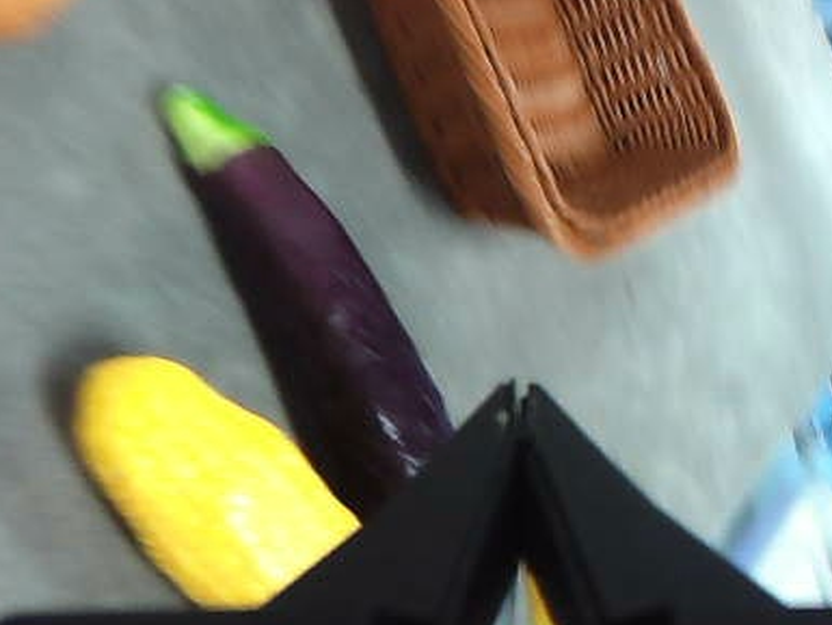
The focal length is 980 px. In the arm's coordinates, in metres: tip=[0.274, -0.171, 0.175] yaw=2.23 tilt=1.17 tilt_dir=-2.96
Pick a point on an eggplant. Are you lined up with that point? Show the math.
Eggplant: at (359, 392)
Where the gripper would land if lowered vertically: (1, 607)
Offset right in the image ≈ 0.071 m
Offset up in the image ≈ 0.066 m
Image right, in the arm's axes = (cos(yaw), sin(yaw)) = (cos(2.23), sin(2.23)) = (-0.612, 0.790)
Image up, in the arm's axes = (-sin(yaw), cos(yaw)) = (-0.790, -0.612)
Move = offset right × image right + offset up × image up = 0.071 × (-0.612, 0.790) + 0.066 × (-0.790, -0.612) = (-0.096, 0.016) m
Target = tip + move = (0.274, -0.171) + (-0.096, 0.016) = (0.178, -0.155) m
Length of the move = √((-0.096)² + 0.016²) = 0.097 m
Lined up (within 0.02 m)? 0.097 ≥ 0.02, so no
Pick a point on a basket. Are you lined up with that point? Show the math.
Basket: at (567, 104)
Where the gripper would land if lowered vertically: (1, 607)
Offset right in the image ≈ 0.191 m
Offset up in the image ≈ 0.261 m
Image right, in the arm's axes = (cos(yaw), sin(yaw)) = (cos(2.23), sin(2.23)) = (-0.612, 0.790)
Image up, in the arm's axes = (-sin(yaw), cos(yaw)) = (-0.790, -0.612)
Move = offset right × image right + offset up × image up = 0.191 × (-0.612, 0.790) + 0.261 × (-0.790, -0.612) = (-0.323, -0.009) m
Target = tip + move = (0.274, -0.171) + (-0.323, -0.009) = (-0.049, -0.180) m
Length of the move = √((-0.323)² + (-0.009)²) = 0.323 m
Lined up (within 0.02 m)? 0.323 ≥ 0.02, so no
